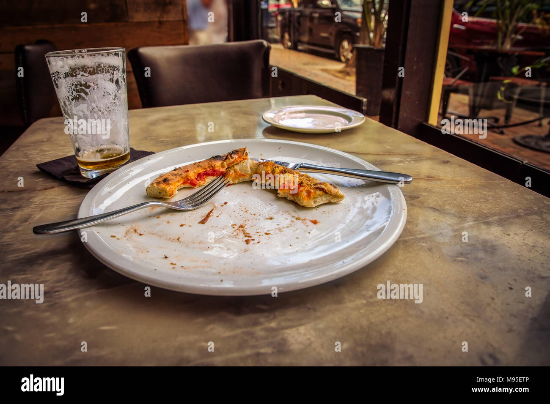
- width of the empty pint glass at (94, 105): 7.5 centimeters
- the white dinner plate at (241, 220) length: 29.2 centimeters
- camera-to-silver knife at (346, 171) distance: 51.2 centimeters
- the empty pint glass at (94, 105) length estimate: 14.3 centimeters
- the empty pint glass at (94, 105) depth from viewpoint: 53.9 centimeters
